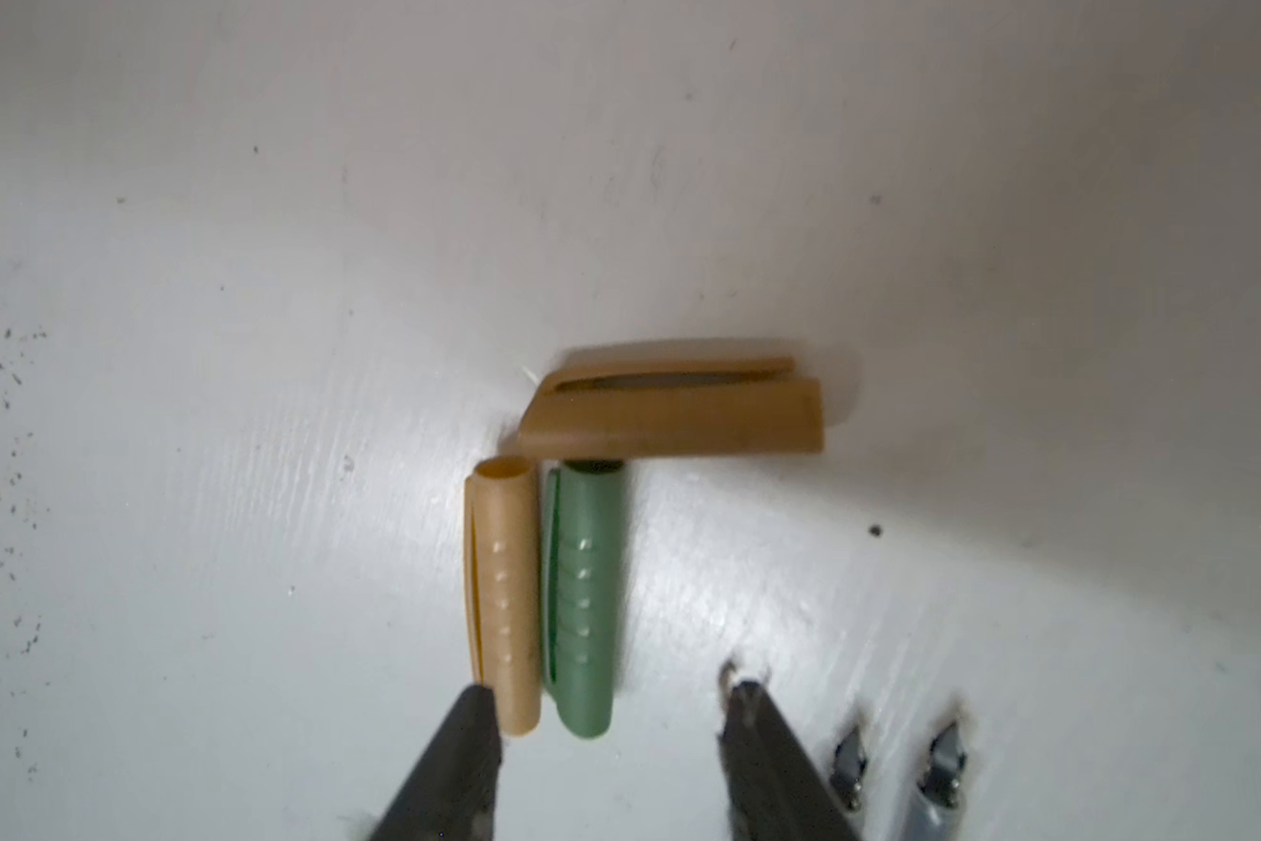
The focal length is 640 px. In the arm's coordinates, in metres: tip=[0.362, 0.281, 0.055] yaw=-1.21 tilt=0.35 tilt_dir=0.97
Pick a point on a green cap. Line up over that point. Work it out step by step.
Green cap: at (585, 484)
Spot straight below the gripper: (646, 567)
Error right in the picture ≈ -0.011 m
Error up in the picture ≈ 0.021 m
Picture right, in the arm's axes = (cos(yaw), sin(yaw)) = (cos(-1.21), sin(-1.21)) = (0.353, -0.936)
Picture up, in the arm's axes = (-sin(yaw), cos(yaw)) = (0.936, 0.353)
Move = error right * picture right + error up * picture up = -0.011 * (0.353, -0.936) + 0.021 * (0.936, 0.353) = (0.016, 0.018) m
New position = tip + move = (0.362, 0.281) + (0.016, 0.018) = (0.378, 0.299) m
Distance to move = sqrt(0.016^2 + 0.018^2) = 0.024 m
Lined up to begin with (within 0.02 m)? 0.024 >= 0.02, so no
